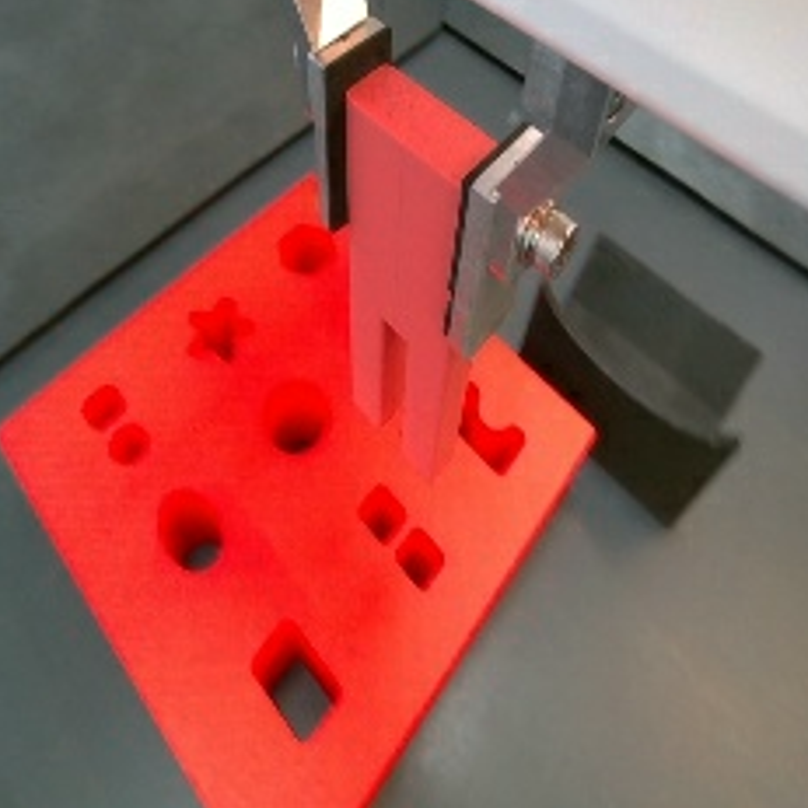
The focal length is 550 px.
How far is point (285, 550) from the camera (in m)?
0.261
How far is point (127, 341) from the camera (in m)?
0.315
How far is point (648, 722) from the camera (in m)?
0.280
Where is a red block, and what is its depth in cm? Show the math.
Location: (222, 417)
Edges: (115, 334), (449, 668)
Apparent size = √((449 - 115)² + (668 - 334)²) = 472 px
True size ≈ 22.7 cm
Depth = focal length × true size / apparent size = 550 × 22.7 / 472 = 26.5 cm
